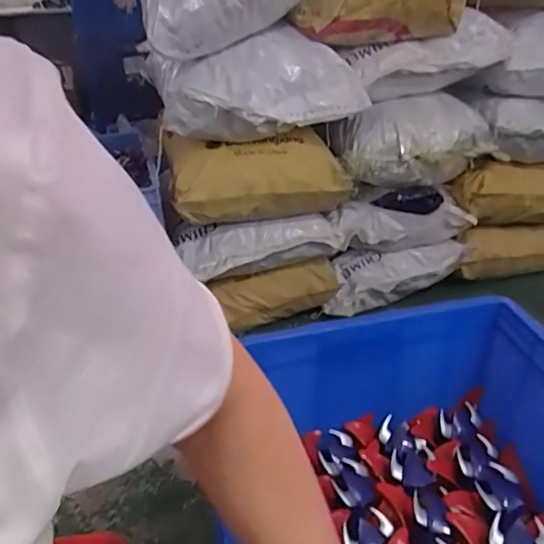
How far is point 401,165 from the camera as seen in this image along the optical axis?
4.311ft

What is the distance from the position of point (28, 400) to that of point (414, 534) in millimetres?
538

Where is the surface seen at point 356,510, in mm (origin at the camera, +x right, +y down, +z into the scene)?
(97, 274, 599)

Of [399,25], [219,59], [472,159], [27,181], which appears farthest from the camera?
[472,159]

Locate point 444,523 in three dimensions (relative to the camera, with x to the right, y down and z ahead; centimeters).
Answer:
(19.2, 28.0, 58.1)

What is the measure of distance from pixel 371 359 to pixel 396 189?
860mm

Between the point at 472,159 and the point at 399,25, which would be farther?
the point at 472,159

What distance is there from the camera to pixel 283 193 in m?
1.223

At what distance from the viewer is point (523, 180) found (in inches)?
60.56

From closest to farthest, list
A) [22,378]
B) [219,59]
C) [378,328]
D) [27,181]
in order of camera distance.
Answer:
[27,181], [22,378], [378,328], [219,59]

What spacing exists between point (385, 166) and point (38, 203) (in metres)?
1.249

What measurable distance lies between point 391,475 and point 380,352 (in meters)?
0.154

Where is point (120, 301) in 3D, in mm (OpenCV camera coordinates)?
(-54, 10, 187)

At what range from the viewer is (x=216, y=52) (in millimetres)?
1103

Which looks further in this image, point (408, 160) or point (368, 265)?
point (368, 265)

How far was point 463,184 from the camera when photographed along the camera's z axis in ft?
4.936

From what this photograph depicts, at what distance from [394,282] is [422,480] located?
0.919 meters

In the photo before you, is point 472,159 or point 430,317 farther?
point 472,159

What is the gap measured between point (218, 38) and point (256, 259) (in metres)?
0.539

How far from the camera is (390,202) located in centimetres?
144.8

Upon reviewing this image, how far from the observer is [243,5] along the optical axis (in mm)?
1050

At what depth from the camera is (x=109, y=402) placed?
19.9 centimetres

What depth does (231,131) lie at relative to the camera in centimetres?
118.1
